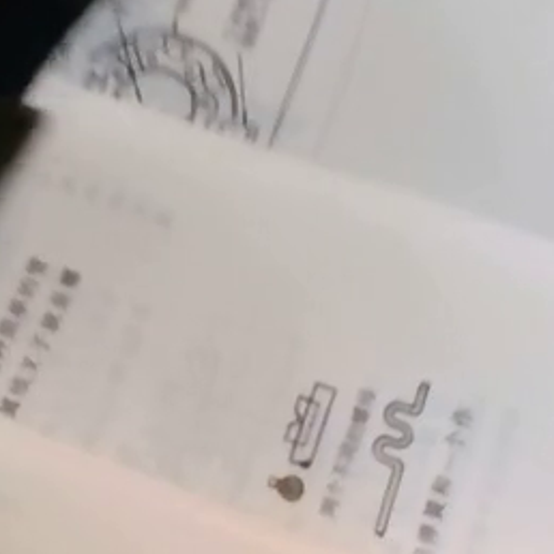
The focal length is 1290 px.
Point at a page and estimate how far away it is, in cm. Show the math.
Position in the image: (432, 391)
Opposite edges: (250, 514), (369, 187)
Apparent size = √((369 − 250)² + (514 − 187)²) = 348 px
True size ≈ 6.0 cm
Distance = focal length × true size / apparent size = 1290 × 6.0 / 348 = 22.2 cm
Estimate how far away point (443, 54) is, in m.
0.23
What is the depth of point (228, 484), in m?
0.21
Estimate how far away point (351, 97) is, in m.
0.23
